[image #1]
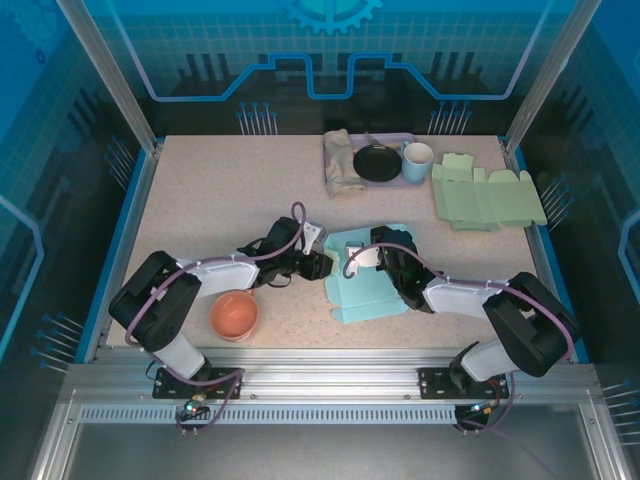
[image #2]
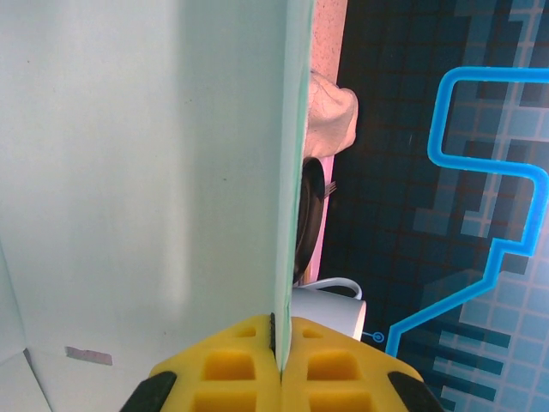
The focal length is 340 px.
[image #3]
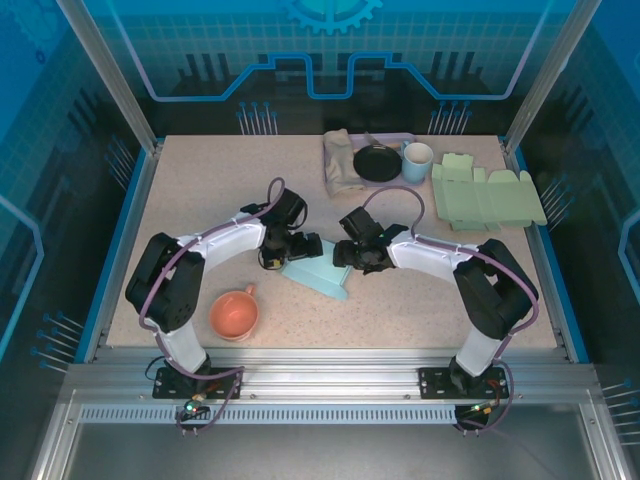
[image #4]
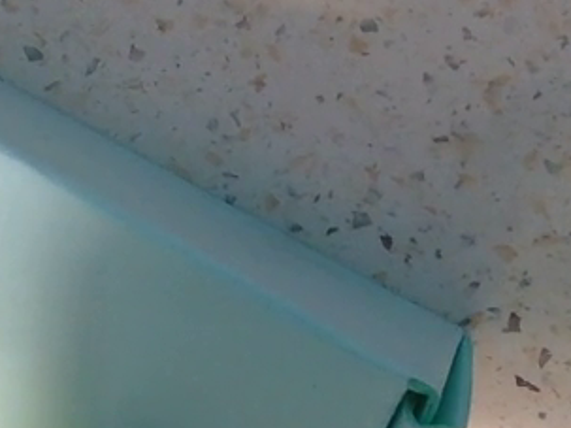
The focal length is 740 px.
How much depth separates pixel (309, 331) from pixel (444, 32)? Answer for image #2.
Estimated 14.2 in.
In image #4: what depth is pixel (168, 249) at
It's about 3.6 in away.
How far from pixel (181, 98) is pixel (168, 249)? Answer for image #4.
1.9 in
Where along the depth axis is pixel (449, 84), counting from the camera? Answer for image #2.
Roughly 17.6 in from the viewpoint.
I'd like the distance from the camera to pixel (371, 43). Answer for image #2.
I'd say 18.7 in.
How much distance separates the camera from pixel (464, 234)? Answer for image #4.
4.6 in, roughly.
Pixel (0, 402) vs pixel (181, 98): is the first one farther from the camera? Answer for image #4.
No.
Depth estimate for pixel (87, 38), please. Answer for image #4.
5.4 in from the camera.
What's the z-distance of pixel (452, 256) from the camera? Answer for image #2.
18.8 in.
